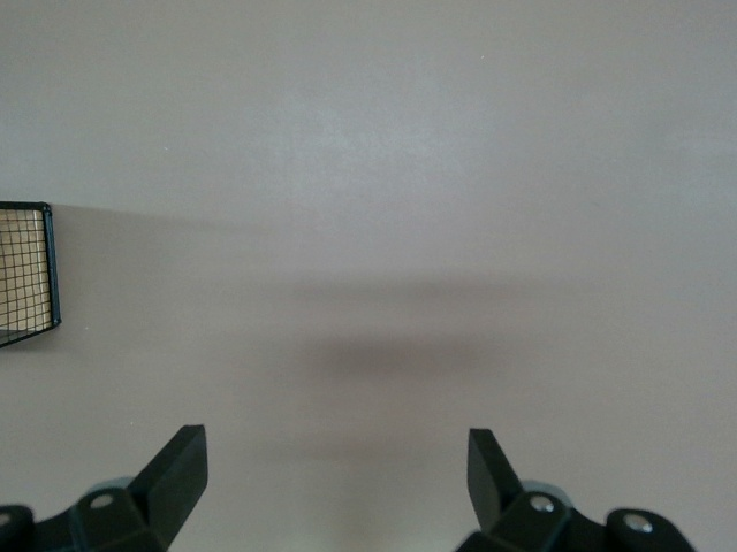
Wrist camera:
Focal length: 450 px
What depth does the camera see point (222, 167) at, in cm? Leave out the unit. 53.7
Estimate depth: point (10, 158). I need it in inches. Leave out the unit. 21.2
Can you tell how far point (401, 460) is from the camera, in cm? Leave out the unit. 59.3
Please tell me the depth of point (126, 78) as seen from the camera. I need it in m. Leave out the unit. 0.523
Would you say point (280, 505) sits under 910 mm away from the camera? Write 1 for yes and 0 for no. 1
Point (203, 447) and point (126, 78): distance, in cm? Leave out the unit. 53.0
